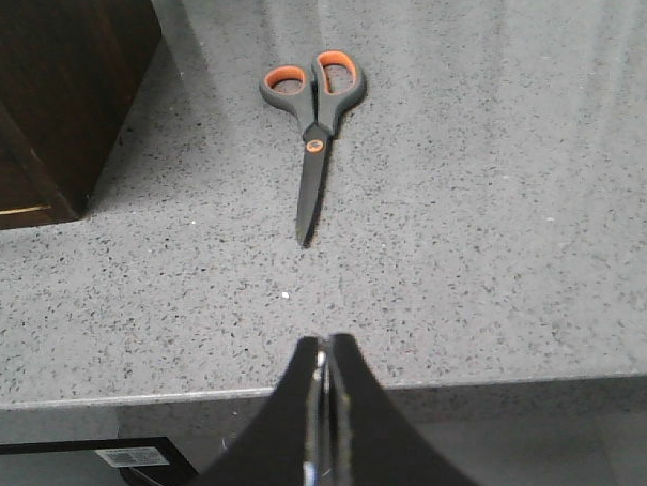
- Does the spot at column 321, row 59 sit beyond the 67 centimeters mark from the camera? Write 1 for yes and 0 for no.
- 0
- the depth at the spot at column 588, row 411? No need to be exact.
- Roughly 24 centimeters from the viewpoint.
- Let me know the depth of the spot at column 83, row 141. No need to be exact.
- That's 34 centimeters.
- The spot at column 482, row 274 is how far from the camera? No need to be exact.
- Somewhere near 26 centimeters.
- How much is the distance from the spot at column 482, row 274 to the spot at column 61, row 382? No need to be exact.
- 21 centimeters or so.
- Camera distance of the spot at column 61, row 382? No need to be exact.
- About 26 centimeters from the camera.
- From this vantage point, how far off is the spot at column 206, row 375? No need to be exact.
- Roughly 25 centimeters from the viewpoint.
- Depth to the spot at column 59, row 427, please. No need to be exact.
- 26 centimeters, roughly.
